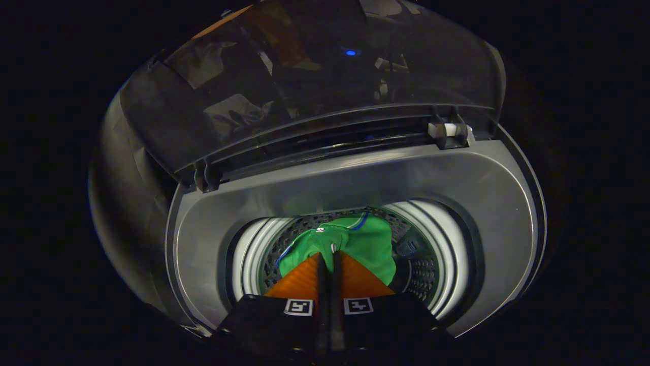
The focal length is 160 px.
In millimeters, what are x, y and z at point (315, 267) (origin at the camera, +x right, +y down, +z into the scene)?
(-11, 72, 111)

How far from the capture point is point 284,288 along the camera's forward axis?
78 mm

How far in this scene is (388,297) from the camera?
0.206ft

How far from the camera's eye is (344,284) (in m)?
0.085

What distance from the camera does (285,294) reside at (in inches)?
2.83

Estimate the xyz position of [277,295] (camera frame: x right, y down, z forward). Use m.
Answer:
(-0.030, 0.073, 0.070)

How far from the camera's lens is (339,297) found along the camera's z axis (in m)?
0.070

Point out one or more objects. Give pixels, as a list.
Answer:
- small blue light (351, 52)

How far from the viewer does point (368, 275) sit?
96 mm

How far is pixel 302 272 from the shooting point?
10.3 centimetres

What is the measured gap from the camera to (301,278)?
93 millimetres
